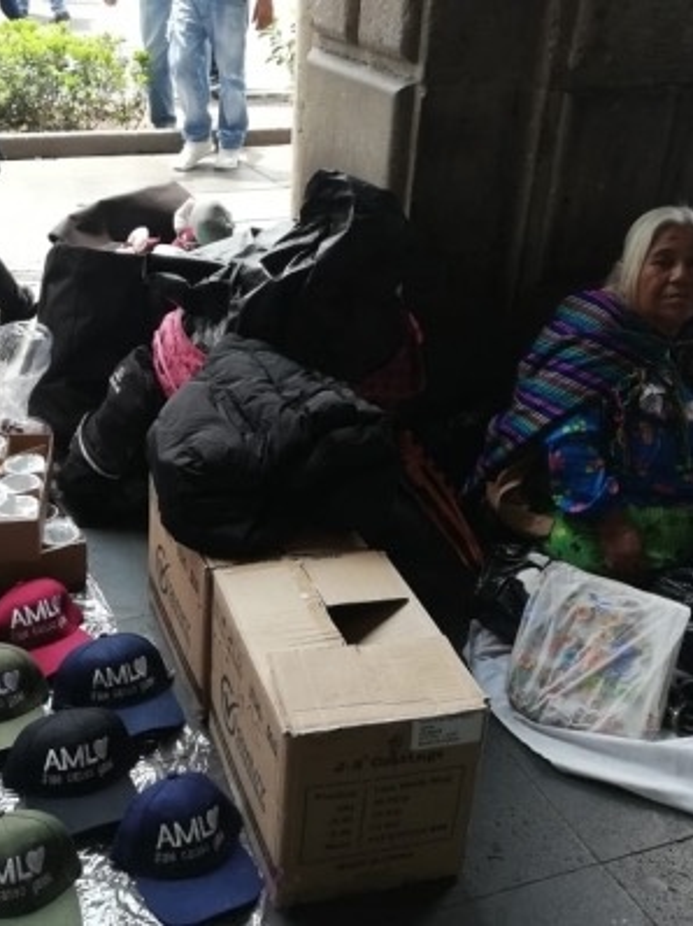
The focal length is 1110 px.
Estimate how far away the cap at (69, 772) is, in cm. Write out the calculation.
Endpoints: (4, 762), (136, 762)
Actual span: about 25.1 cm
Apparent span = 136 - 4 = 132 px
Depth = focal length * actual span / apparent span = 1110 * 25.1 / 132 = 211.1 cm
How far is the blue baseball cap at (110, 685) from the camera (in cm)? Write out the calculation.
Endpoints: (49, 682), (173, 682)
Actual span: about 26.2 cm
Apparent span = 173 - 49 = 124 px
Depth = focal length * actual span / apparent span = 1110 * 26.2 / 124 = 234.5 cm
